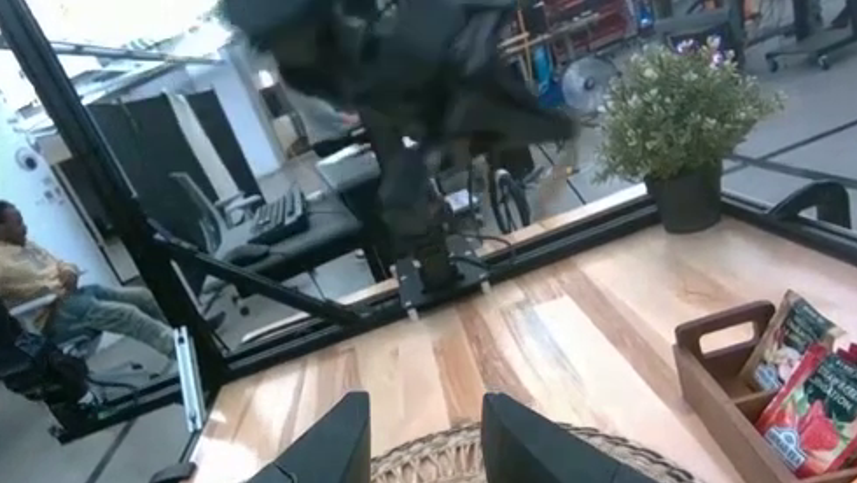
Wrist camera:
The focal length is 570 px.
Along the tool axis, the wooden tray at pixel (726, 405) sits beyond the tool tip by 22.9 centimetres.
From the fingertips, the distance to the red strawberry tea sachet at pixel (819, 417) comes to 32.3 centimetres.
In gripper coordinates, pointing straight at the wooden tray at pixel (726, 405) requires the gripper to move down.
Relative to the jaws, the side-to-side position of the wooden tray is 21.9 centimetres right.
